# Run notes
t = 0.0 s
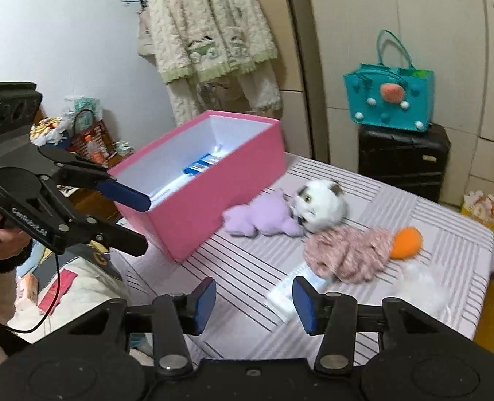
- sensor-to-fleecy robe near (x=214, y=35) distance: 0.98 meters.
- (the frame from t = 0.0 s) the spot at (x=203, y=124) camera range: 0.59 meters.
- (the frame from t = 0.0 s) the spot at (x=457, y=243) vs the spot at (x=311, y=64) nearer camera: The spot at (x=457, y=243).
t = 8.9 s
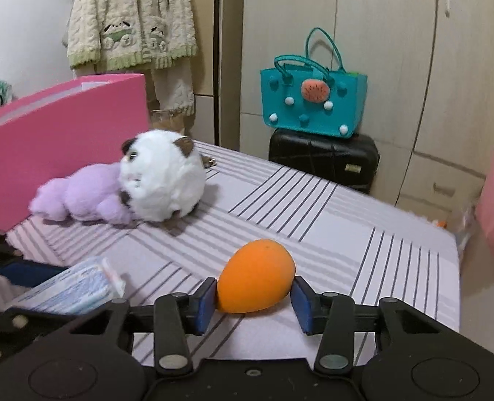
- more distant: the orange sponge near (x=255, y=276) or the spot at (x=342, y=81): The spot at (x=342, y=81).
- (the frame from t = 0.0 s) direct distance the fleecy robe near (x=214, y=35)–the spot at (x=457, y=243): 1.09 meters.
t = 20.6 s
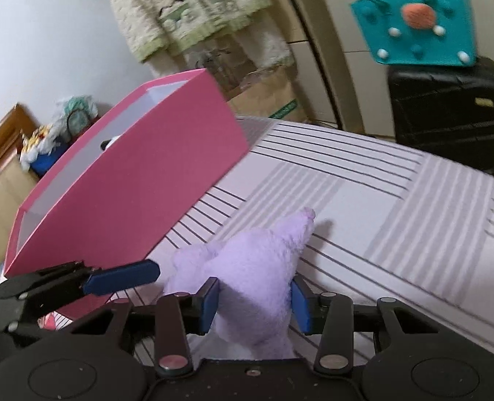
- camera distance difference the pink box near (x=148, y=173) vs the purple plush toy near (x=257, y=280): 0.11 meters.
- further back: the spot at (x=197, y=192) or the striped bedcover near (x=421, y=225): The spot at (x=197, y=192).
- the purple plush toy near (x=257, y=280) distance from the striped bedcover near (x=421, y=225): 0.12 meters.
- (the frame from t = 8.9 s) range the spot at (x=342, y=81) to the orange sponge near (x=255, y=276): 0.72 meters.
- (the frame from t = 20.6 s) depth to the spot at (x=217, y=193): 0.28 meters.
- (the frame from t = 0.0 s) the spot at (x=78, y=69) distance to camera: 1.16 meters.
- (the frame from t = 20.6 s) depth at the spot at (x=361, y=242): 0.18 meters.
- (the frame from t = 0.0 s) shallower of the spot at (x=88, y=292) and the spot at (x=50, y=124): The spot at (x=88, y=292).
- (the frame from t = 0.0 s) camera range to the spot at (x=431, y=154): 0.77 meters.
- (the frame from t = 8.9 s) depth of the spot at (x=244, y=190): 0.28 meters.
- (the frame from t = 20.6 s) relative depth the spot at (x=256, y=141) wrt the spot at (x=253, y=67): -0.93 meters.
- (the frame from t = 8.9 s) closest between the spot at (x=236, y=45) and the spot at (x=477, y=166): The spot at (x=477, y=166).
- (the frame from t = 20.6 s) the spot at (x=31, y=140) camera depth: 0.94 meters.
